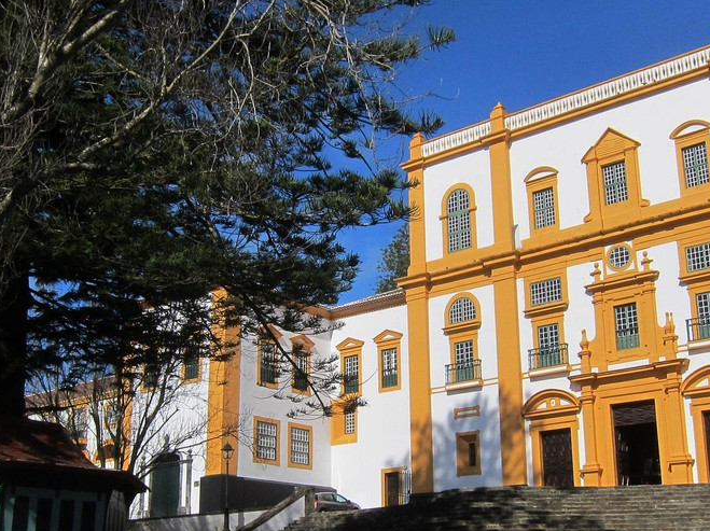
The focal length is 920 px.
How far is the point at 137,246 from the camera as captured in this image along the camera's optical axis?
42.2ft

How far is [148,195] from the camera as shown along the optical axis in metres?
12.4

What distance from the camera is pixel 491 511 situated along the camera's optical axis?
23.1 m

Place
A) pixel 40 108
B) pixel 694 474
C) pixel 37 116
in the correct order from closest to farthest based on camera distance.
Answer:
pixel 40 108 → pixel 37 116 → pixel 694 474

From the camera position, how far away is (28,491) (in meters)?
13.2

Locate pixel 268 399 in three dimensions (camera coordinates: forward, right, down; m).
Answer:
(36.70, -3.46, 5.38)

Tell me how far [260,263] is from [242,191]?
3.04 metres

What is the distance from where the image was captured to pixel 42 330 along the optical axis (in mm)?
15691

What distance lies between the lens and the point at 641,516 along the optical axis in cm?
2211

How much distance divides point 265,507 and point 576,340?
468 inches

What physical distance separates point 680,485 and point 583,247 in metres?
10.2

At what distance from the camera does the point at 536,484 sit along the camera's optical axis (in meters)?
30.4

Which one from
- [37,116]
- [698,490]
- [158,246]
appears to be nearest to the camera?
[37,116]

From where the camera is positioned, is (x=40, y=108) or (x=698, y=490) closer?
(x=40, y=108)

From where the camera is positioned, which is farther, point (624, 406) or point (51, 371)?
point (624, 406)

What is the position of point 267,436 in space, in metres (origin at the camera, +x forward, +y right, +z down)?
(36.21, -3.47, 6.82)

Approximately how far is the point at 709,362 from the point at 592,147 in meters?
8.94

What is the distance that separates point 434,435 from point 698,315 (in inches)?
407

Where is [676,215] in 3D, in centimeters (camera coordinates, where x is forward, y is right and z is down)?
(2981, 1046, -160)

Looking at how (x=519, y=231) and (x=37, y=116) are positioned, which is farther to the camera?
(x=519, y=231)

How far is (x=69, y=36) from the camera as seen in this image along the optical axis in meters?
8.11

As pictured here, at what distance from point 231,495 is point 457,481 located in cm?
838

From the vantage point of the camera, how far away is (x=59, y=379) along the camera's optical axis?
21.4 metres
